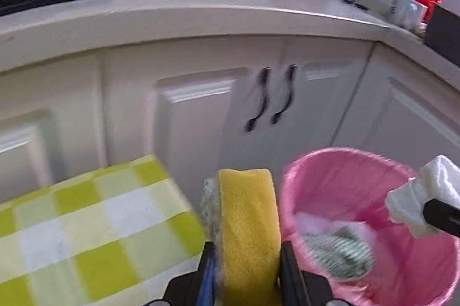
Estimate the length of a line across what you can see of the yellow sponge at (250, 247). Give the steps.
Physical size: about 2.3 cm
Opposite edges: (220, 248), (280, 247)
Size in pixels = sqrt((280 - 220)^2 + (248 - 247)^2) = 60 px
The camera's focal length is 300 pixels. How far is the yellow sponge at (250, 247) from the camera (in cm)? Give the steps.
Distance = focal length * physical size / size in pixels = 300 * 2.3 / 60 = 11.5 cm
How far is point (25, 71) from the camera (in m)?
0.23
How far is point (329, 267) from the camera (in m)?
0.31
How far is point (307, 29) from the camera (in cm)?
42.3
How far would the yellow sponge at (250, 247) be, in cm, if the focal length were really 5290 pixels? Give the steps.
Distance = focal length * physical size / size in pixels = 5290 * 2.3 / 60 = 202.8 cm
